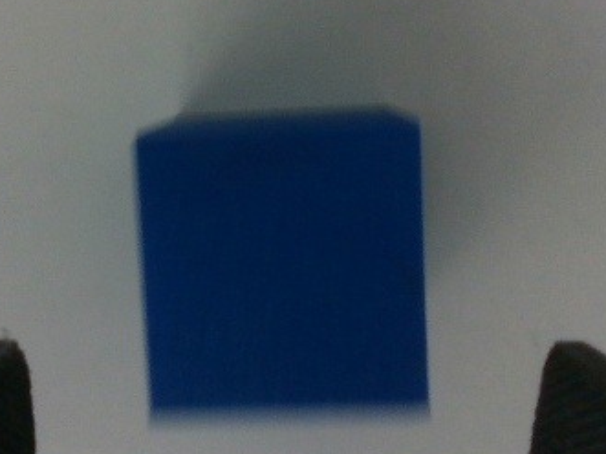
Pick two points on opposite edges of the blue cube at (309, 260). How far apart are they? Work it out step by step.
Physical span ≈ 4.8 cm
Edge pixels: (143, 268), (422, 256)
Span in pixels = √((422 - 143)² + (268 - 256)²) = 279 px
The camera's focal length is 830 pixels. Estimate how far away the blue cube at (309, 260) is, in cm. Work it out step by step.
Depth = focal length · physical span / span in pixels = 830 · 4.8 / 279 = 14.3 cm
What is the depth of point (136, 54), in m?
0.193
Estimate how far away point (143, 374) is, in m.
0.204
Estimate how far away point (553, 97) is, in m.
0.187
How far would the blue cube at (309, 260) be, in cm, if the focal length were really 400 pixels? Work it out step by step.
Depth = focal length · physical span / span in pixels = 400 · 4.8 / 279 = 6.9 cm
